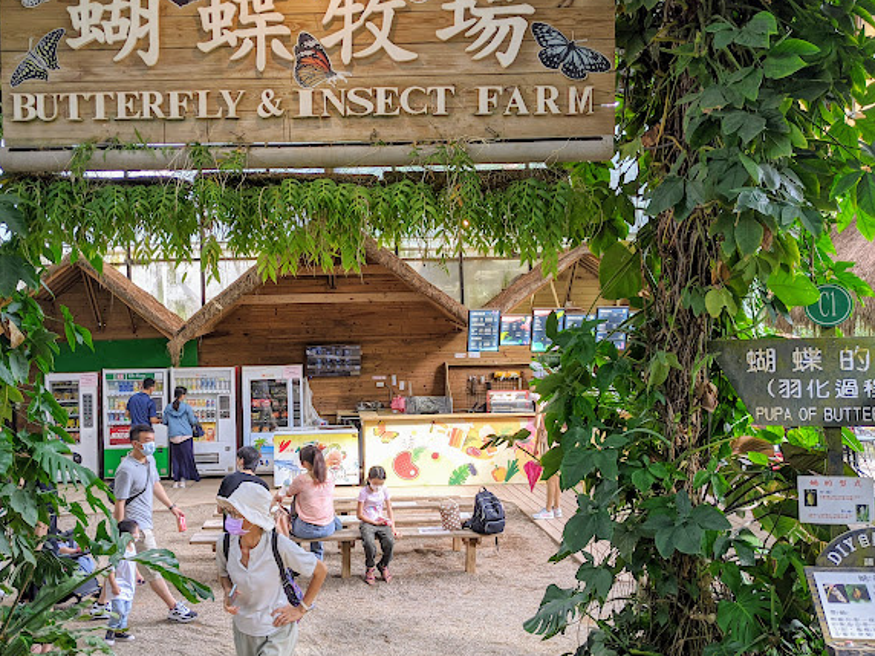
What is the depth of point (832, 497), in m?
3.13
